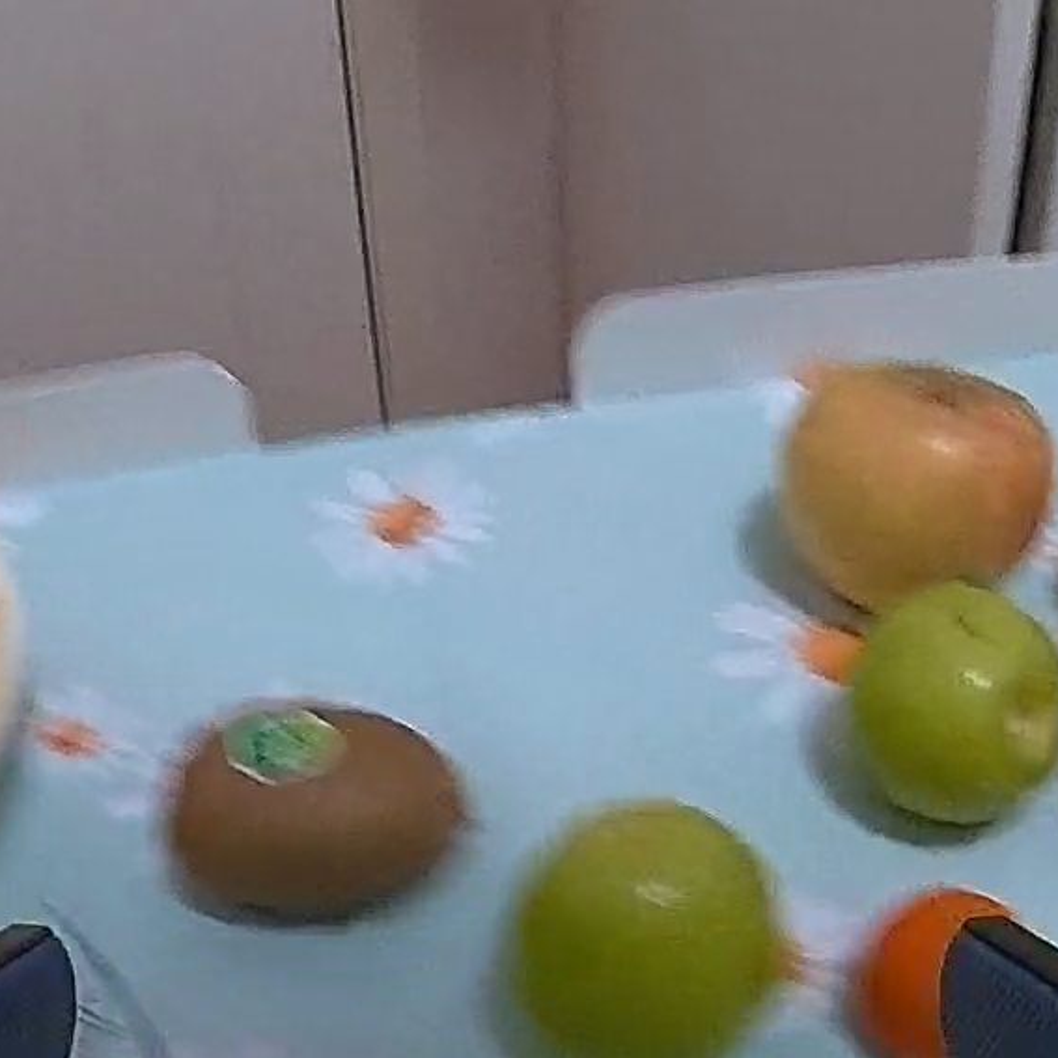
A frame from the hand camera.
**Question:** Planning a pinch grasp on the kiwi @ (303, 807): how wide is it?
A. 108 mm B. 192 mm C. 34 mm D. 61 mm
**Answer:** D

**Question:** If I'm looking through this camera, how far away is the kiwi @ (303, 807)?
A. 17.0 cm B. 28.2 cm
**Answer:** B

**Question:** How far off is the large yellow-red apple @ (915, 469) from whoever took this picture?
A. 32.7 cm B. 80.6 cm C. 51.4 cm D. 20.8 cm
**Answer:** A

